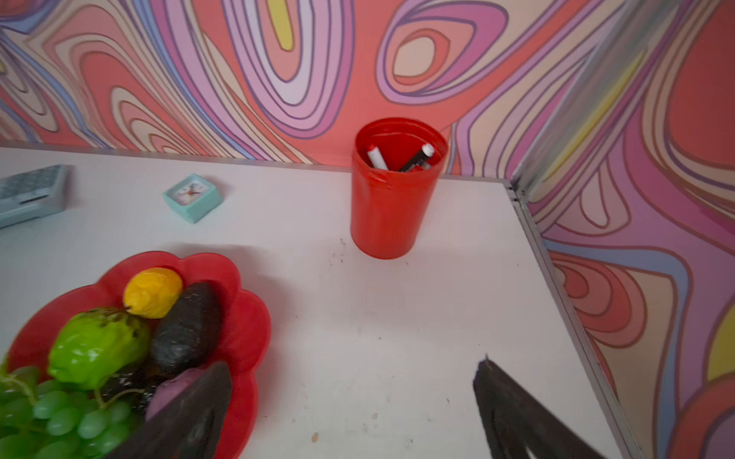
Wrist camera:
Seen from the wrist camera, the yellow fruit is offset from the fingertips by 21.2 cm to the left.
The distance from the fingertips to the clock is 40.3 cm.
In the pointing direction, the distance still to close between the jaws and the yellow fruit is 16.1 cm.
